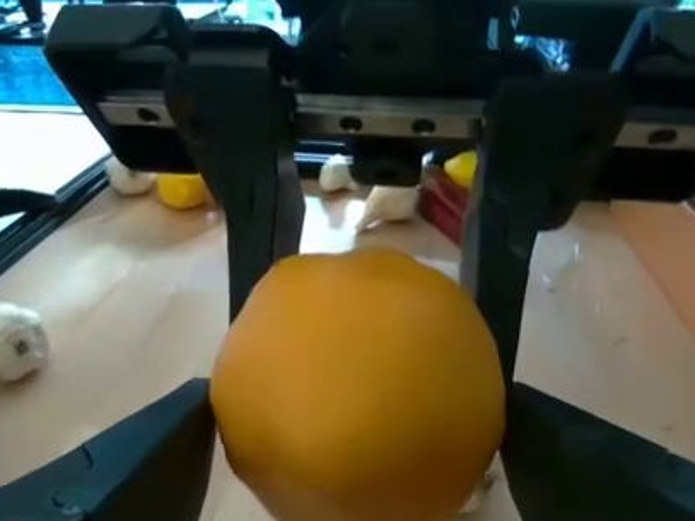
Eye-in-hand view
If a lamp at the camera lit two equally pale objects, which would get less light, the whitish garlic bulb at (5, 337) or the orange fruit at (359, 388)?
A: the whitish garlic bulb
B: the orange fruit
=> A
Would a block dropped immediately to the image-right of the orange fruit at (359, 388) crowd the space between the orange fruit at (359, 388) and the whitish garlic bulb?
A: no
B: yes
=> A
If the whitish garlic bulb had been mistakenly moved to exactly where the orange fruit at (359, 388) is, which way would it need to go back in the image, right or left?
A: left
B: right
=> A
